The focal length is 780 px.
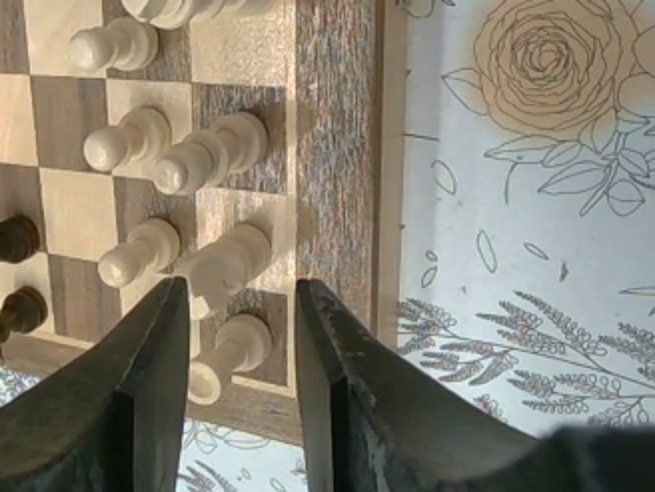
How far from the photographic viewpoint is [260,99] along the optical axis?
0.216m

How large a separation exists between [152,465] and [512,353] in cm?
16.2

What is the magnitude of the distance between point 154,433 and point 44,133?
17.2 cm

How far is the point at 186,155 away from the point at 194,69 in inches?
1.68

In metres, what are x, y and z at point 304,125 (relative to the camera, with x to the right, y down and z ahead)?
(-0.007, -0.033, 0.214)

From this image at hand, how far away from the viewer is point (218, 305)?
0.681ft

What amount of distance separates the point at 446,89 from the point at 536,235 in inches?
1.90

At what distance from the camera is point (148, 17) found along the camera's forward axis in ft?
0.539

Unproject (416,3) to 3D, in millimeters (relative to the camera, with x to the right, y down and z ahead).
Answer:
(24, -68, 217)

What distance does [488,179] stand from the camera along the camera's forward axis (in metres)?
0.227

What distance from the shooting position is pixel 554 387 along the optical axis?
241 millimetres

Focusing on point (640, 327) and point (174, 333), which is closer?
point (174, 333)

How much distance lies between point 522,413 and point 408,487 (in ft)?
0.688

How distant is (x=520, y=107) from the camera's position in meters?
0.217

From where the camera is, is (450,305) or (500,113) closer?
(500,113)

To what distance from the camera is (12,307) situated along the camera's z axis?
265mm

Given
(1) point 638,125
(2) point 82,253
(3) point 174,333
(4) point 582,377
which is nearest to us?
(3) point 174,333

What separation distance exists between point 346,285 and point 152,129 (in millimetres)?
72

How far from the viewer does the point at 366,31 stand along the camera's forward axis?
0.200 metres

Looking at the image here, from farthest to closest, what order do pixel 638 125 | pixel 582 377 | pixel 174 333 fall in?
pixel 582 377 → pixel 638 125 → pixel 174 333

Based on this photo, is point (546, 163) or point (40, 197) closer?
point (546, 163)

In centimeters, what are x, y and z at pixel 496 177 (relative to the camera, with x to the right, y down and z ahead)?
(4.7, -2.0, 22.6)

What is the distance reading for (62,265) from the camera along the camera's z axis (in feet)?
0.861
